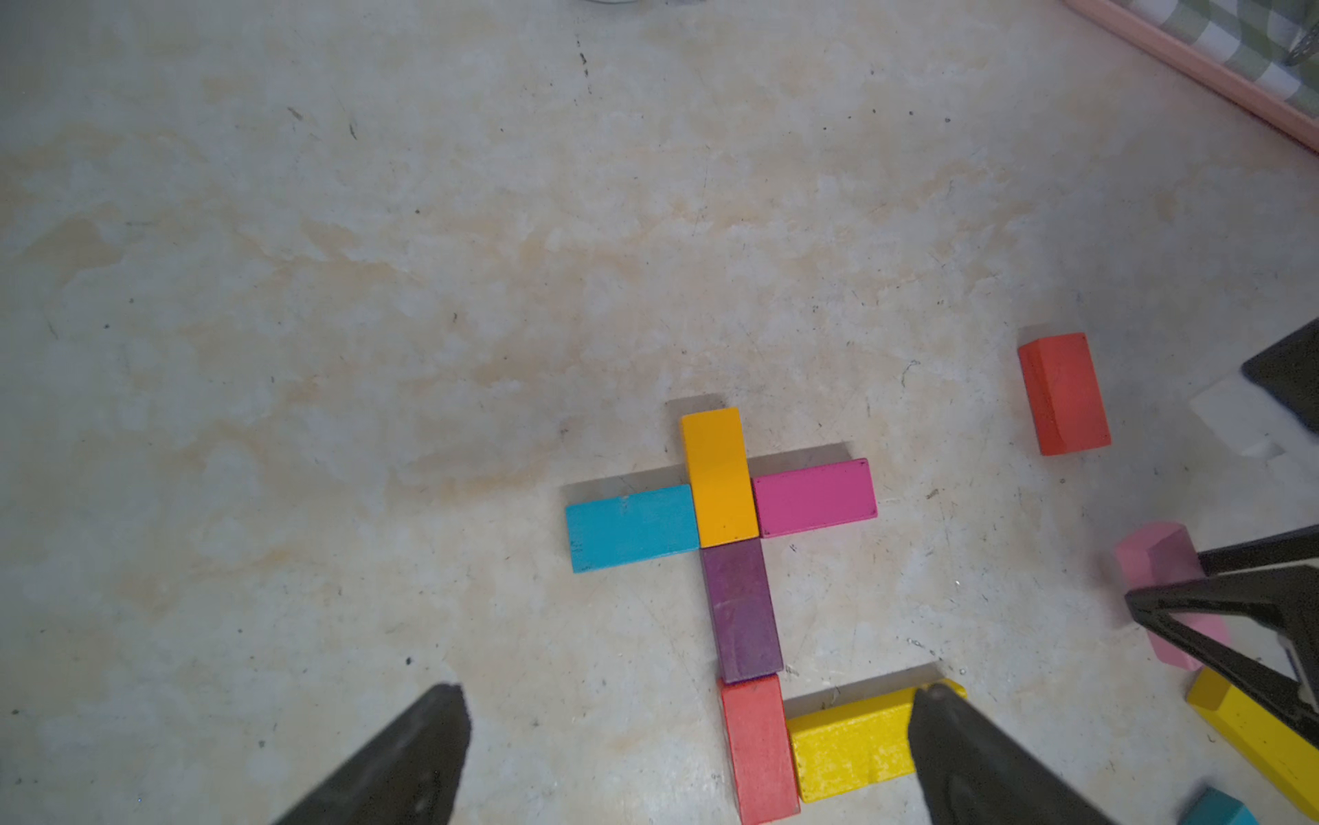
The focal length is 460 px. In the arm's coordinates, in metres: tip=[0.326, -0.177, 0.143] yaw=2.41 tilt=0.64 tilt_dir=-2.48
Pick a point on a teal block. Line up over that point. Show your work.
Teal block: pixel (629, 528)
Spot straight below the gripper: (637, 588)
Gap right in the picture ≈ -0.004 m
Gap up in the picture ≈ 0.027 m
Picture right, in the arm's axes = (cos(yaw), sin(yaw)) = (cos(2.41), sin(2.41)) = (-0.744, 0.668)
Picture up, in the arm's axes = (-sin(yaw), cos(yaw)) = (-0.668, -0.744)
Move = gap right × picture right + gap up × picture up = -0.004 × (-0.744, 0.668) + 0.027 × (-0.668, -0.744) = (-0.015, -0.023) m
New position = tip + move = (0.326, -0.177) + (-0.015, -0.023) = (0.311, -0.200) m
Length of the move = √((-0.015)² + (-0.023)²) = 0.027 m
Already lined up (within 0.02 m)? 0.027 ≥ 0.02, so no
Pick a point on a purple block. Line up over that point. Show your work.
Purple block: pixel (730, 562)
Spot straight below the gripper: (637, 588)
Gap right in the picture ≈ 0.043 m
Gap up in the picture ≈ 0.012 m
Picture right, in the arm's axes = (cos(yaw), sin(yaw)) = (cos(2.41), sin(2.41)) = (-0.744, 0.668)
Picture up, in the arm's axes = (-sin(yaw), cos(yaw)) = (-0.668, -0.744)
Move = gap right × picture right + gap up × picture up = 0.043 × (-0.744, 0.668) + 0.012 × (-0.668, -0.744) = (-0.040, 0.020) m
New position = tip + move = (0.326, -0.177) + (-0.040, 0.020) = (0.286, -0.157) m
Length of the move = √((-0.040)² + 0.020²) = 0.045 m
Already lined up (within 0.02 m)? 0.045 ≥ 0.02, so no
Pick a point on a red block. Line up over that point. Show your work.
Red block: pixel (1069, 416)
Spot straight below the gripper: (637, 588)
Gap right in the picture ≈ 0.224 m
Gap up in the picture ≈ 0.079 m
Picture right, in the arm's axes = (cos(yaw), sin(yaw)) = (cos(2.41), sin(2.41)) = (-0.744, 0.668)
Picture up, in the arm's axes = (-sin(yaw), cos(yaw)) = (-0.668, -0.744)
Move = gap right × picture right + gap up × picture up = 0.224 × (-0.744, 0.668) + 0.079 × (-0.668, -0.744) = (-0.219, 0.091) m
New position = tip + move = (0.326, -0.177) + (-0.219, 0.091) = (0.107, -0.086) m
Length of the move = √((-0.219)² + 0.091²) = 0.237 m
Already lined up (within 0.02 m)? 0.237 ≥ 0.02, so no
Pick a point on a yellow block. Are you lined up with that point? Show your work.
Yellow block: pixel (849, 740)
Spot straight below the gripper: (637, 588)
Gap right in the picture ≈ 0.096 m
Gap up in the picture ≈ -0.064 m
Picture right, in the arm's axes = (cos(yaw), sin(yaw)) = (cos(2.41), sin(2.41)) = (-0.744, 0.668)
Picture up, in the arm's axes = (-sin(yaw), cos(yaw)) = (-0.668, -0.744)
Move = gap right × picture right + gap up × picture up = 0.096 × (-0.744, 0.668) + (-0.064) × (-0.668, -0.744) = (-0.029, 0.112) m
New position = tip + move = (0.326, -0.177) + (-0.029, 0.112) = (0.297, -0.065) m
Length of the move = √((-0.029)² + 0.112²) = 0.116 m
Lined up (within 0.02 m)? 0.116 ≥ 0.02, so no
